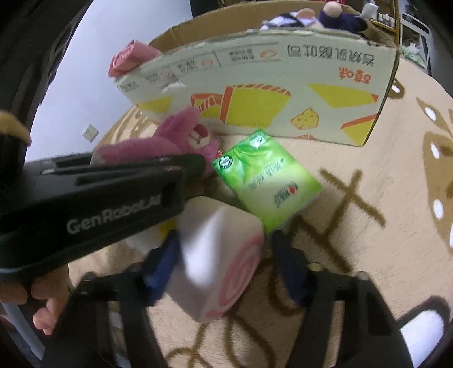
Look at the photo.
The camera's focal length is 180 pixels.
What's the actual width across the green tissue pack seen at x=269, y=182? Give it in centimeters. Use a full sentence. The true width of the green tissue pack seen at x=269, y=182 is 5.2 cm.
How far are the rug seen at x=362, y=199 and the green tissue pack seen at x=269, y=182 from each other? Give it in centimeters. Reply in plain English. Straight-line distance, the rug seen at x=362, y=199 to the green tissue pack seen at x=269, y=182: 8.7 cm.
Which one is closer to the lens, the rug seen at x=362, y=199 or the cardboard box seen at x=321, y=85, in this image? Use a full sentence. From the camera's viewpoint, the closer of the rug seen at x=362, y=199 and the cardboard box seen at x=321, y=85 is the cardboard box.
